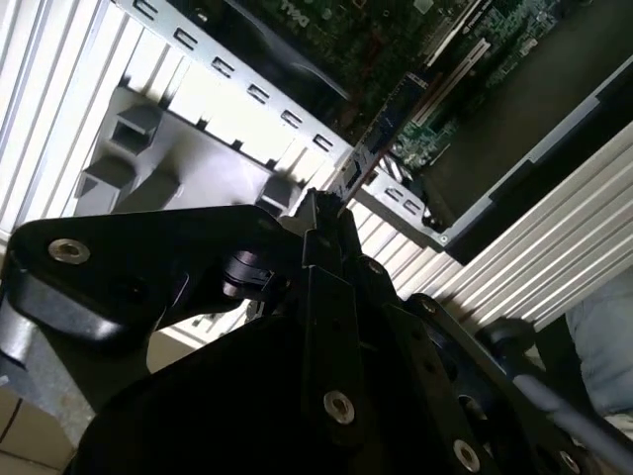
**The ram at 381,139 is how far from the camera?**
In camera coordinates, the ram at 381,139 has a depth of 5.8 in.

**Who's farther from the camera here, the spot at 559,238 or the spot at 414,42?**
Between the spot at 559,238 and the spot at 414,42, the greater distance from the camera belongs to the spot at 559,238.

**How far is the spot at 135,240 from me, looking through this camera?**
Relative to the camera, the spot at 135,240 sits at a depth of 3.2 in.

